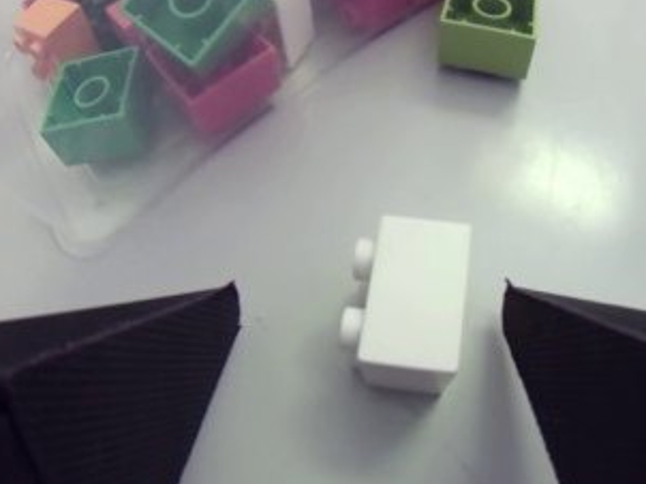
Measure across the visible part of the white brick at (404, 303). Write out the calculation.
Real span ≈ 1.9 cm
Edges: (364, 298), (465, 311)
Apparent span = √((465 − 364)² + (311 − 298)²) = 102 px
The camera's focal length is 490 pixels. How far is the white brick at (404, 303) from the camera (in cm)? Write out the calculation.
Distance = focal length × real span / apparent span = 490 × 1.9 / 102 = 9.1 cm
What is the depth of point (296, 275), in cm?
12.8
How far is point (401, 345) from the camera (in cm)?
8.2
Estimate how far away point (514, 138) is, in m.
0.150
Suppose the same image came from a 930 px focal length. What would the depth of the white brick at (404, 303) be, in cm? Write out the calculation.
Distance = focal length × real span / apparent span = 930 × 1.9 / 102 = 17.3 cm
